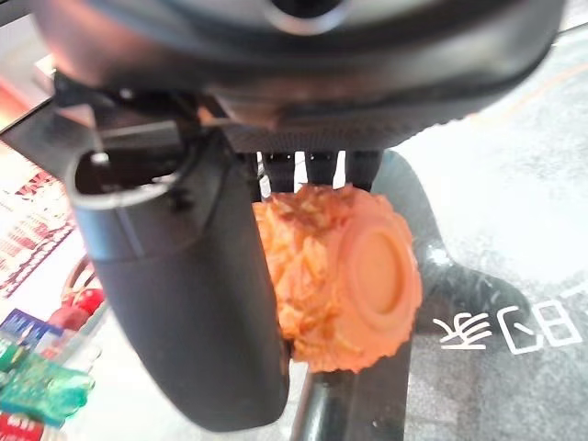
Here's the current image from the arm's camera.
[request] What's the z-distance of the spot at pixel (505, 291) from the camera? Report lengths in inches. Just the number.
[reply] 4.4
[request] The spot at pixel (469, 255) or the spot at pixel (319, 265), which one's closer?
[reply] spot at pixel (319, 265)
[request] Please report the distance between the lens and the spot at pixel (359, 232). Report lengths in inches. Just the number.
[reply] 3.8
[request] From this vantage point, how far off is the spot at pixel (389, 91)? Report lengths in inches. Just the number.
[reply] 1.9
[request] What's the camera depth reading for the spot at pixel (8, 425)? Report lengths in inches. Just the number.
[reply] 10.8
